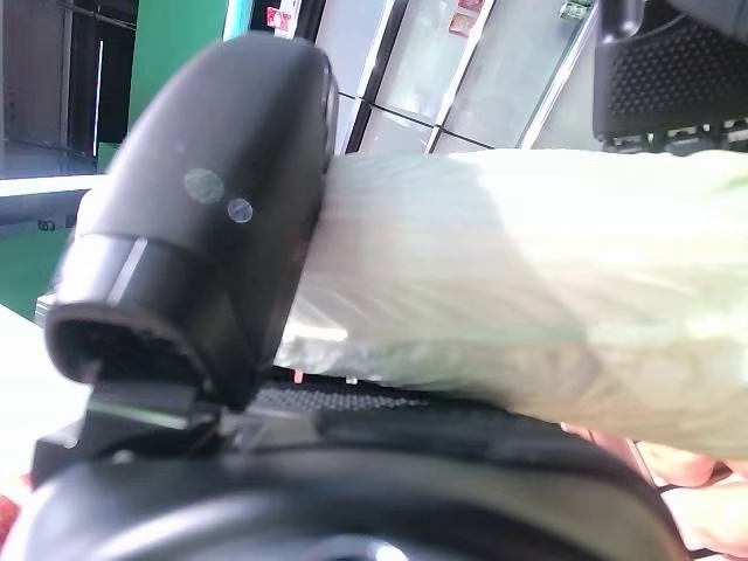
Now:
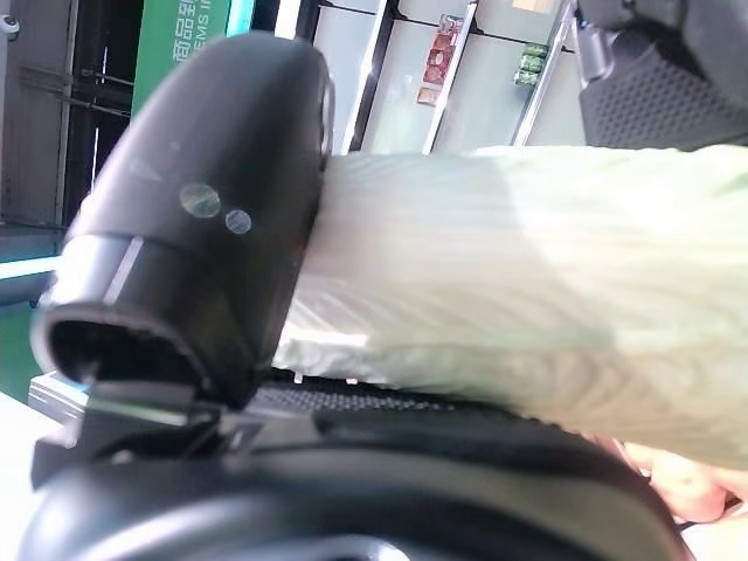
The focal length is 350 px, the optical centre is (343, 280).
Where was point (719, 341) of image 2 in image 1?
moved
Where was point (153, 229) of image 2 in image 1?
moved
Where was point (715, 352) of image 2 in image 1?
moved
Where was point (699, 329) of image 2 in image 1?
moved
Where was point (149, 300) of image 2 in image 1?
on the gripper
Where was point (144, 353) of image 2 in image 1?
on the gripper
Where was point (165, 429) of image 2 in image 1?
on the gripper
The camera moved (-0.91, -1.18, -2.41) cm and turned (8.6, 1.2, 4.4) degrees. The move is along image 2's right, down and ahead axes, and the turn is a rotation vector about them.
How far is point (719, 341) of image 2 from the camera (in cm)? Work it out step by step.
Match in image 1: it moved, so can't triangulate
Depth by eye: about 7.4 cm
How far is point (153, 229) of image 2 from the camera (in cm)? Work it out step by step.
Match in image 1: it moved, so can't triangulate
Depth by eye: about 5.1 cm
